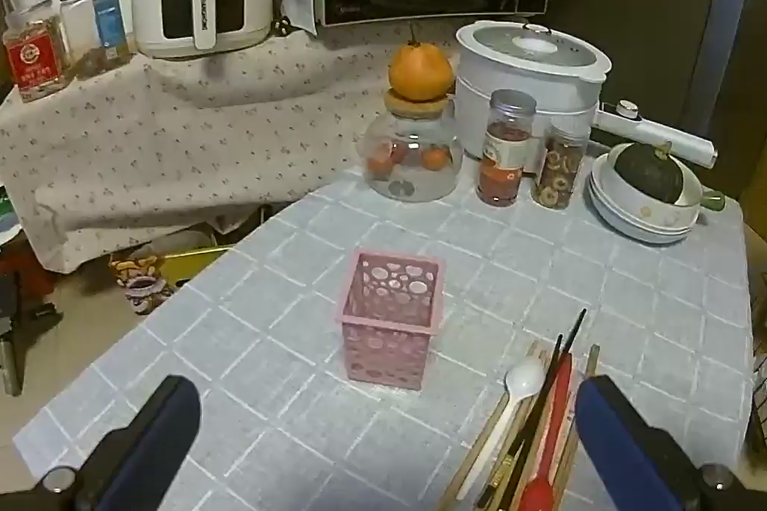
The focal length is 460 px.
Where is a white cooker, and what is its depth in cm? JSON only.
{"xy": [561, 70], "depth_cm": 52.9}
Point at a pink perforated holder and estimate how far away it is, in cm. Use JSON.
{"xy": [395, 292], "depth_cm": 41.0}
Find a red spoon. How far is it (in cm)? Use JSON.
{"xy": [536, 505], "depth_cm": 30.5}
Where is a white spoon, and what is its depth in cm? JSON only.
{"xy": [524, 380], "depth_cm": 39.6}
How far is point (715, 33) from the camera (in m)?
0.598
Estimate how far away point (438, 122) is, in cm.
56.6
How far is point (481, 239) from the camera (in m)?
0.552
